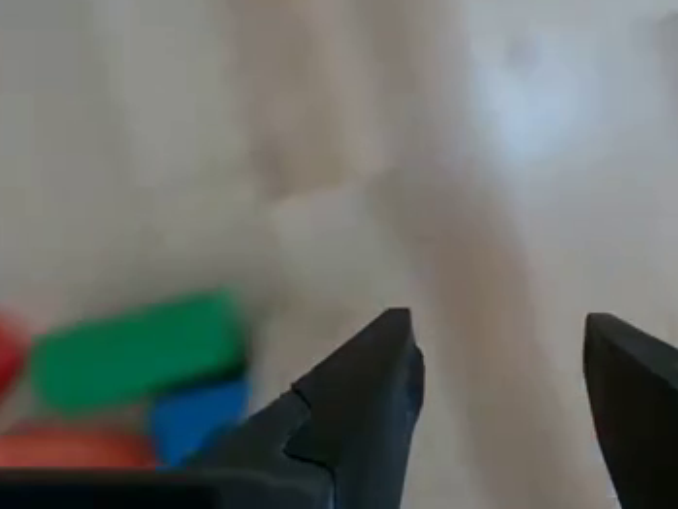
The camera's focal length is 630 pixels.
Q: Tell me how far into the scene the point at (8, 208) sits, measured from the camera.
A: 9.7 inches
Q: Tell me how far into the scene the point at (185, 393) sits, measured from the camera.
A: 8.4 inches
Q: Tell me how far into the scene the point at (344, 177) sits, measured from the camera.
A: 9.0 inches
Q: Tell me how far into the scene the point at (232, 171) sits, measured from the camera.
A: 9.2 inches
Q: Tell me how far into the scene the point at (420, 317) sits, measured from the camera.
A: 9.0 inches
